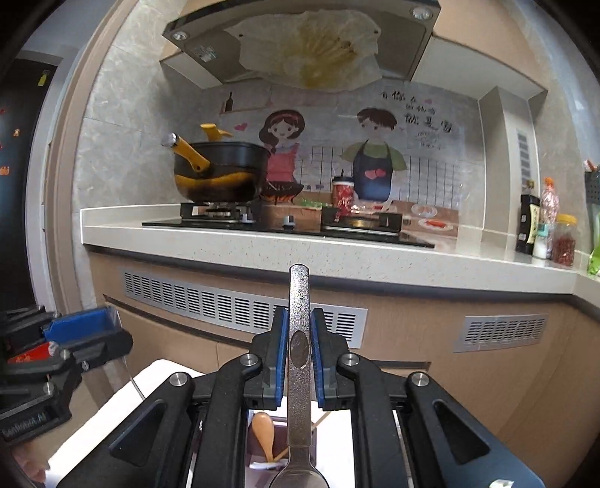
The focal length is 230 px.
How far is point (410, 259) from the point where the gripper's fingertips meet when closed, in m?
0.249

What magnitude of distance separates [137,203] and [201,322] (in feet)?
1.931

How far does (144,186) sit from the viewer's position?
0.719 metres

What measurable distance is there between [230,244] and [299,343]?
0.280 meters

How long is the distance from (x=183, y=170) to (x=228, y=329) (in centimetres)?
44.4

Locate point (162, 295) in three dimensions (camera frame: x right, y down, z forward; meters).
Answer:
(-0.307, 0.093, 0.451)

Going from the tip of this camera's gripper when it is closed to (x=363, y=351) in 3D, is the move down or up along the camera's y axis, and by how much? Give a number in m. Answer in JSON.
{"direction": "down", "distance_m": 0.138}

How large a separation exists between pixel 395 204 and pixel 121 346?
927 mm

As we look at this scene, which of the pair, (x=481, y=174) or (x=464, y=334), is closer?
(x=464, y=334)

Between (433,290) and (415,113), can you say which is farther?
(415,113)

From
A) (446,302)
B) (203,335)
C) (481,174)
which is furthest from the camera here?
(481,174)

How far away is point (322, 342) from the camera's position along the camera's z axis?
9.4 cm

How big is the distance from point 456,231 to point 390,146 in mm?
442

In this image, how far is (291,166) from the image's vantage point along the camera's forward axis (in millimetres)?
903

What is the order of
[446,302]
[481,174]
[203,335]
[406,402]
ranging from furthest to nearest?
[481,174] → [203,335] → [446,302] → [406,402]

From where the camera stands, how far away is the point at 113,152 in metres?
0.529

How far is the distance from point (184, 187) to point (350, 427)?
0.714 meters

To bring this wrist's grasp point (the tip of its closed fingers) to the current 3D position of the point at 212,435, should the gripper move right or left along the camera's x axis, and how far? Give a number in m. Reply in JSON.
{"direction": "left", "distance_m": 0.024}

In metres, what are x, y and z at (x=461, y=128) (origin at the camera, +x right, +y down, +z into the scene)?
(0.714, -0.556, 0.711)

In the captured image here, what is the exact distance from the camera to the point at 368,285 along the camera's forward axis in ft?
1.178

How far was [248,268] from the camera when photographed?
0.369 meters

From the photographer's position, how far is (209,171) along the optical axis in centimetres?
54.3

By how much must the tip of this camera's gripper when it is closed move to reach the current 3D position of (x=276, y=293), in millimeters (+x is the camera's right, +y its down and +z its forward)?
(-39, 30, 263)

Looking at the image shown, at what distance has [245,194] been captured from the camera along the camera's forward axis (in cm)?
64.4

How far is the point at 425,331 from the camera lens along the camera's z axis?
351 mm

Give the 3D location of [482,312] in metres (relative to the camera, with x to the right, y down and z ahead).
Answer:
(0.345, 0.107, 0.322)
